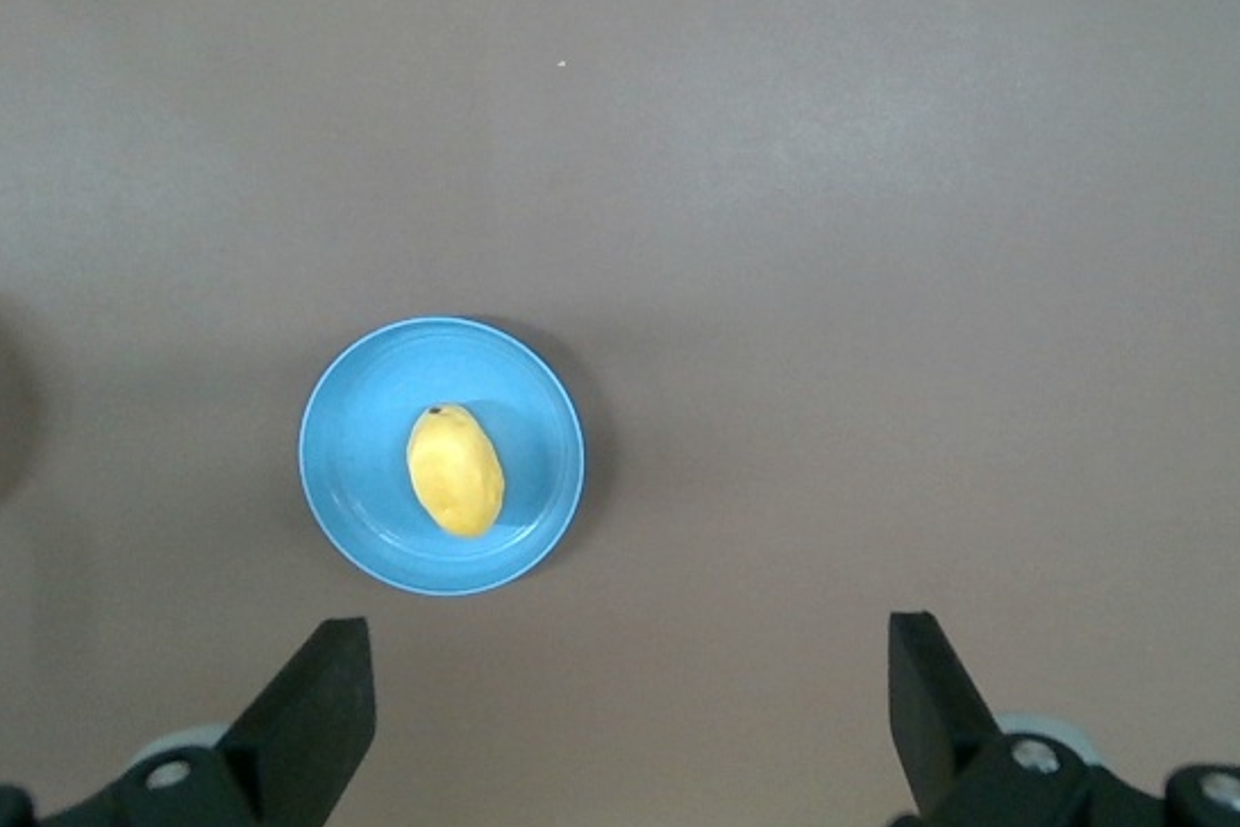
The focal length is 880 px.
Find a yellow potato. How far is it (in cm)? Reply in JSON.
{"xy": [459, 482], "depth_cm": 57.1}
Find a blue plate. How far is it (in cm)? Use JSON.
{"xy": [414, 364], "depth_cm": 61.4}
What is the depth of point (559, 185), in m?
0.606
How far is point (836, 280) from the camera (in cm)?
61.3
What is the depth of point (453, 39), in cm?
59.4
